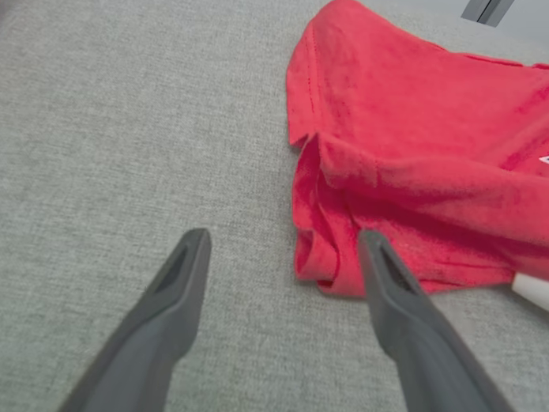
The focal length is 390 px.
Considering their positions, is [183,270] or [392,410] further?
[392,410]

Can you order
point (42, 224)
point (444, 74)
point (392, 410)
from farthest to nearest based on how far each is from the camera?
point (444, 74)
point (42, 224)
point (392, 410)

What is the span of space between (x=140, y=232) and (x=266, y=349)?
6.3 cm

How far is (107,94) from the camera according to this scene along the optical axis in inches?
7.19

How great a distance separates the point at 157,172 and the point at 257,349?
0.08m

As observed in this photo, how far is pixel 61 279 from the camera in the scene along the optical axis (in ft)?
0.43

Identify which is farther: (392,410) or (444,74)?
(444,74)

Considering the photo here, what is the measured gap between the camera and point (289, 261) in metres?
0.14

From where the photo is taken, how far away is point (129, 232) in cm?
14.3

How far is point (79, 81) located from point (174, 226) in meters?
0.09

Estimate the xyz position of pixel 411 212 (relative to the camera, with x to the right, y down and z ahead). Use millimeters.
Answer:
(53, 3, 145)

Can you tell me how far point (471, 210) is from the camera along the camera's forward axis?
134 millimetres

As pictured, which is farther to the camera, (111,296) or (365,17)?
(365,17)

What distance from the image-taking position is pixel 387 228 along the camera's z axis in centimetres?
14.6

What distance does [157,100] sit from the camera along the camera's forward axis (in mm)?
185

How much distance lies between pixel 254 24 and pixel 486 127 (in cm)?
15.1

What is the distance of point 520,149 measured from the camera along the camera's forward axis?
0.19 m

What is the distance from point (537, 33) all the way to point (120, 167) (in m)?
0.69

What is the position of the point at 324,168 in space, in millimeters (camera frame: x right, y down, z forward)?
(17, -13, 133)

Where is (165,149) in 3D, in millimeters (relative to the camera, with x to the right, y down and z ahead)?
(-46, -24, 168)

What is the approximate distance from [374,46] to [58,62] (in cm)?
16.1

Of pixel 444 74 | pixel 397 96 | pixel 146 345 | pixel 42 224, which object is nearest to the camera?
pixel 146 345

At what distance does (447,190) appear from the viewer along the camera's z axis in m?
0.13
